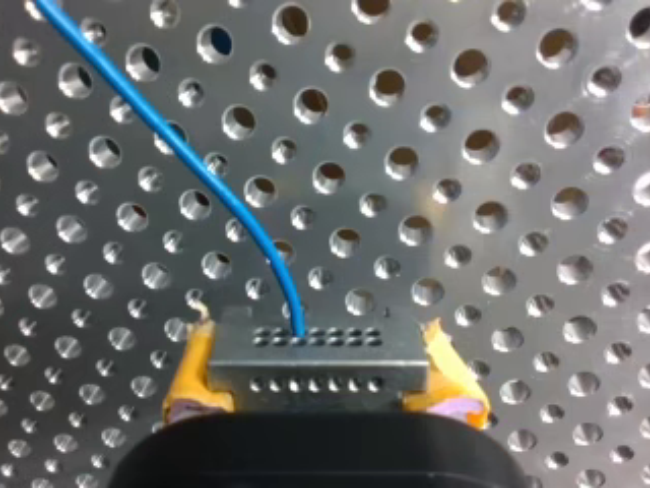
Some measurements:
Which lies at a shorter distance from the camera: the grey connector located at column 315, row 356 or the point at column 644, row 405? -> The grey connector located at column 315, row 356.
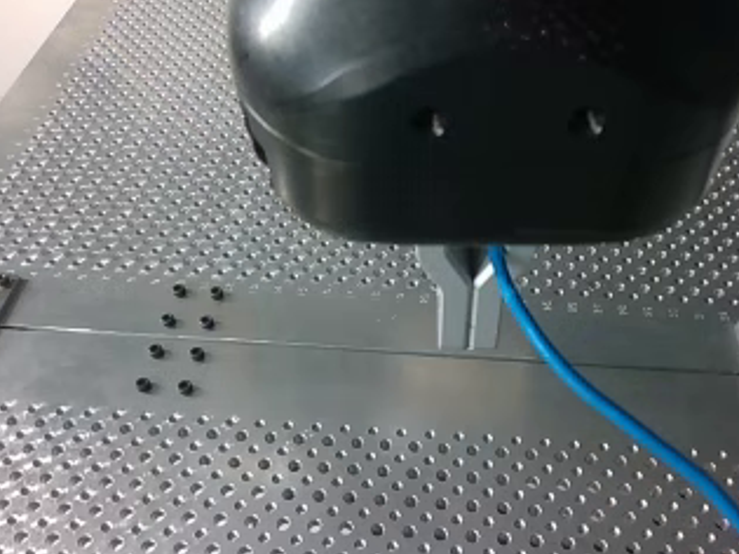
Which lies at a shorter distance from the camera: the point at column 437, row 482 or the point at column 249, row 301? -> The point at column 437, row 482.
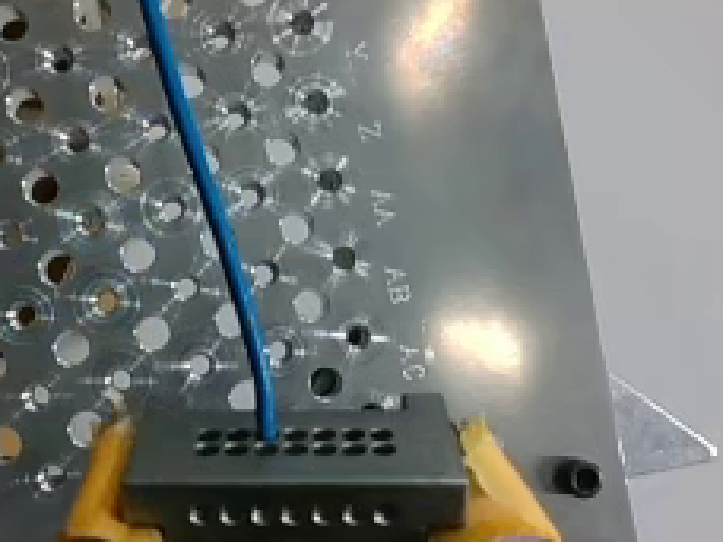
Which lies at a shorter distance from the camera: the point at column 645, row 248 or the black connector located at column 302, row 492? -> The black connector located at column 302, row 492.
